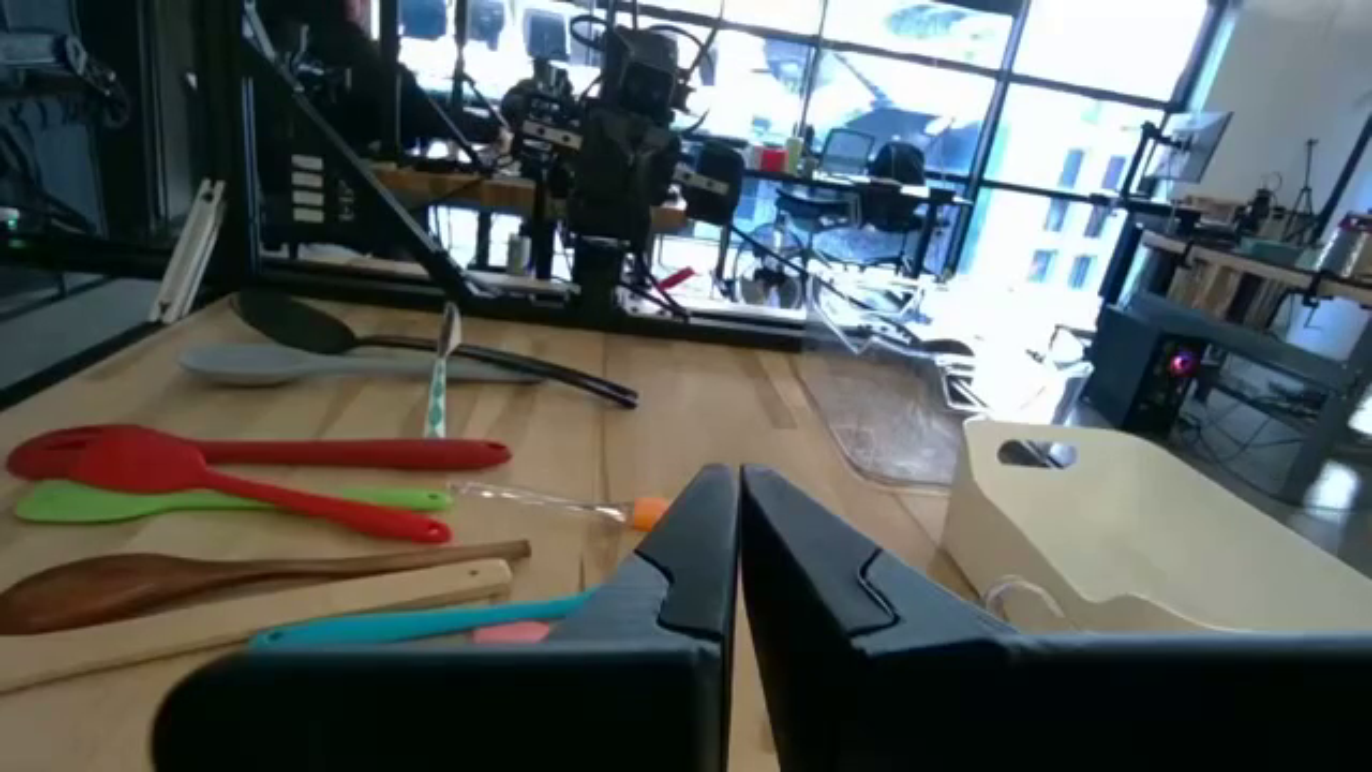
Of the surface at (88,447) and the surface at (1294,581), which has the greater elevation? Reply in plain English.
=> The surface at (1294,581) is higher.
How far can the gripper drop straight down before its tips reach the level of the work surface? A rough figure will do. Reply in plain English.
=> The tips are 0.18 m up.
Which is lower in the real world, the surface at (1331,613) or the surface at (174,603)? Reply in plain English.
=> It's the surface at (174,603).
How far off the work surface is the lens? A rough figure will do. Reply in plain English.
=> It's 0.24 m up.
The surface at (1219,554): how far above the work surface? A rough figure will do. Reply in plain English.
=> Its height is 0.05 m.
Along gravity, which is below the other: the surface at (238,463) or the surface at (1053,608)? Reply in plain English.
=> The surface at (238,463) is lower.
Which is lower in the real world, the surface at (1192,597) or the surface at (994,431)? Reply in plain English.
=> The surface at (1192,597) is lower.
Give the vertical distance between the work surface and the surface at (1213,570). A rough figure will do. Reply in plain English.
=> Its height is 0.04 m.
